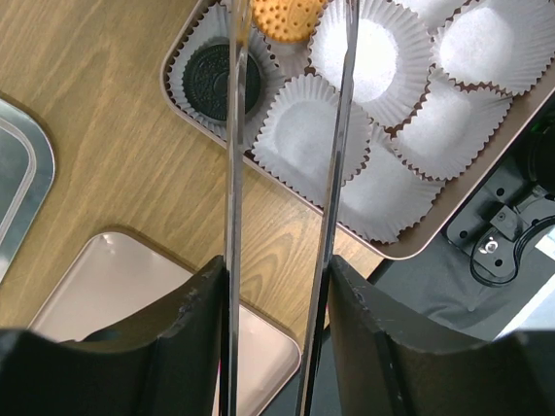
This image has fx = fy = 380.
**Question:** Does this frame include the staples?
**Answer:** No.

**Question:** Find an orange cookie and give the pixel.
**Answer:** (288, 6)

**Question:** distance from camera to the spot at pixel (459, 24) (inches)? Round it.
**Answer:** 10

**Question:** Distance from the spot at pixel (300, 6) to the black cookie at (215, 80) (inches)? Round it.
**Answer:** 3

